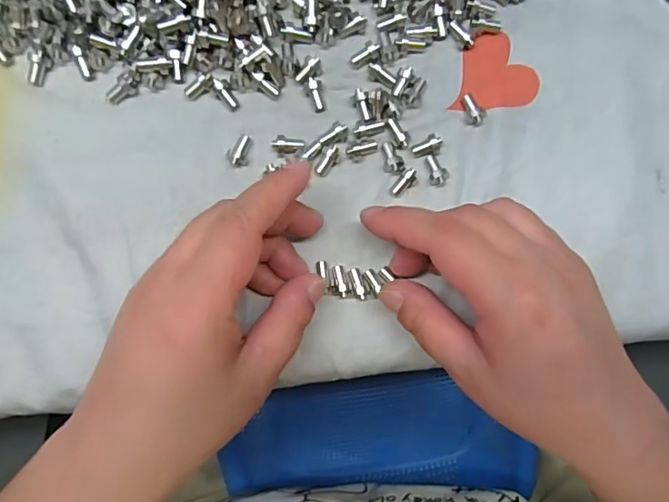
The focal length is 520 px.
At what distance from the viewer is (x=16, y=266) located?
10.58 inches

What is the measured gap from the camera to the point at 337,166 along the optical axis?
0.267 m

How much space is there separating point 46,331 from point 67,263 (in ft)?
0.114

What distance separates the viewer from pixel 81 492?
20.6 cm

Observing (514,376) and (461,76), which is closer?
(514,376)

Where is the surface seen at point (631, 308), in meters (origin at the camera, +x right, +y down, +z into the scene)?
(0.154, 0.030, 0.256)

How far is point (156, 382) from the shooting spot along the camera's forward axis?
0.196m

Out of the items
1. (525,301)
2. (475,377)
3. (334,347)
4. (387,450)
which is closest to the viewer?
(525,301)

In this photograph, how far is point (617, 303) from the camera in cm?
25.6

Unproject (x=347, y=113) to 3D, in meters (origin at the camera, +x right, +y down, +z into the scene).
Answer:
(0.008, -0.069, 0.268)

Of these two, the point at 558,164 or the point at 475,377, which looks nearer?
the point at 475,377

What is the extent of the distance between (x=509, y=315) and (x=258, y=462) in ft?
0.803

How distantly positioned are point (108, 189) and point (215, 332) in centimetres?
11.5

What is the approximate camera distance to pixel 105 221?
0.267 meters

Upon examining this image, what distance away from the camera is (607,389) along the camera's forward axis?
0.653 feet

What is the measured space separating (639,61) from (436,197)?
0.416 ft

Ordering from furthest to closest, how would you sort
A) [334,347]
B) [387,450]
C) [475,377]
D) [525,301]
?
[387,450]
[334,347]
[475,377]
[525,301]

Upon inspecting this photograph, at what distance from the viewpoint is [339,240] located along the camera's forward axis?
26.5 cm

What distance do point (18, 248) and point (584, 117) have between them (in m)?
0.287

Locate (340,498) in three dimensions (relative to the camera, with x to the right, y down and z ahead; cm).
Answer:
(0.4, 13.1, 27.3)

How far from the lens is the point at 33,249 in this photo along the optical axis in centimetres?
26.8

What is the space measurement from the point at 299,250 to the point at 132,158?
0.094 meters
